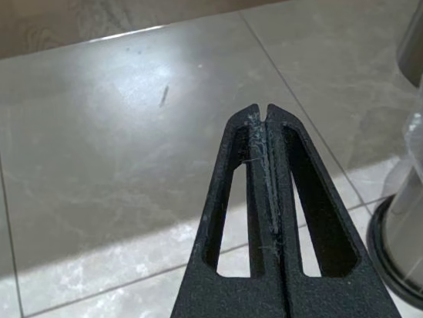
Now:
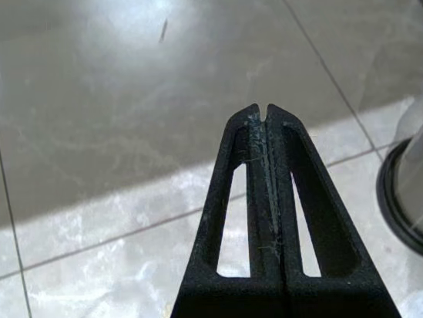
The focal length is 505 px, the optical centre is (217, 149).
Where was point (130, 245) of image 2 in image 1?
[129, 294]
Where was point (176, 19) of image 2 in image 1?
[176, 85]
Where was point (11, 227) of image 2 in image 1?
[14, 276]
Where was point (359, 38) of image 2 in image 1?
[346, 103]
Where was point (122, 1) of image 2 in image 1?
[127, 69]
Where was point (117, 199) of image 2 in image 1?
[118, 250]
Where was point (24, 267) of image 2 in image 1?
[25, 315]
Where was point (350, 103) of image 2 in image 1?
[340, 162]
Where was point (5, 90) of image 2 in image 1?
[14, 148]
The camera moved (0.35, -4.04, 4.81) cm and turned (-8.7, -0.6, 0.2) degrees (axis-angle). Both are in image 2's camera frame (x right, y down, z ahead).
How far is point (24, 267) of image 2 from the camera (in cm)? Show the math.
In image 1: (25, 315)
Lens distortion: small
Without the rotation = (25, 315) rotated by (8.7, 0.6, -0.2) degrees = (38, 234)
Disparity in y = 234 − 267 = -33 px
Pixels from centre = 234 − 149 = 85 px
Depth = (focal length × move down − pixels from centre × move ahead) / disparity = (505 × (-4.04) − 85 × 4.81) / (-33) = (-2040.2 − 408.85) / (-33) = -2449.05 / (-33) = 74.2 cm
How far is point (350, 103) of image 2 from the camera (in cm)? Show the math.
In image 1: (340, 162)
Lens distortion: small
Without the rotation = (340, 162) rotated by (8.7, 0.6, -0.2) degrees = (347, 84)
Disparity in y = 84 − 103 = -19 px
Pixels from centre = 84 − 149 = -65 px
Depth = (focal length × move down − pixels from centre × move ahead) / disparity = (505 × (-4.04) − (-65) × 4.81) / (-19) = (-2040.2 − (-312.65)) / (-19) = -1727.55 / (-19) = 90.9 cm
